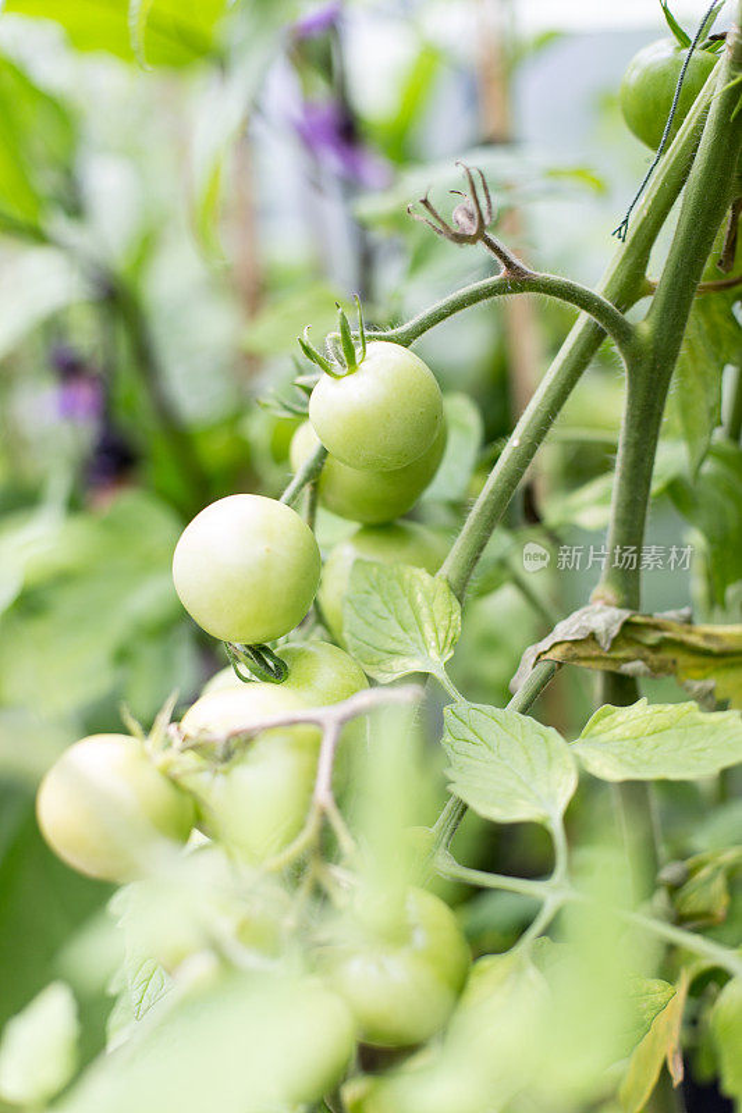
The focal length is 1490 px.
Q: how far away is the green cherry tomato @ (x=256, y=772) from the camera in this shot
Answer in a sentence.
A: From the viewpoint of this photo, the green cherry tomato @ (x=256, y=772) is 0.329 metres away.
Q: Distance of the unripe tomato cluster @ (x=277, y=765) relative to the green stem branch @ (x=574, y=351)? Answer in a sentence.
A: The green stem branch @ (x=574, y=351) and the unripe tomato cluster @ (x=277, y=765) sit about 0.150 metres from each other.
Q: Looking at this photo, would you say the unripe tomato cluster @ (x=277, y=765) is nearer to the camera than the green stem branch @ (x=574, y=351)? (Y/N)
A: Y
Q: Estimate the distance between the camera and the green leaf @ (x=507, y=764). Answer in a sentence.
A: The green leaf @ (x=507, y=764) has a depth from the camera of 0.349 metres.
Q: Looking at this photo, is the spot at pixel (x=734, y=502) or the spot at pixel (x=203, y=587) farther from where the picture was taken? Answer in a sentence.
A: Seen from the camera, of the spot at pixel (x=734, y=502) and the spot at pixel (x=203, y=587) the further one is the spot at pixel (x=734, y=502).
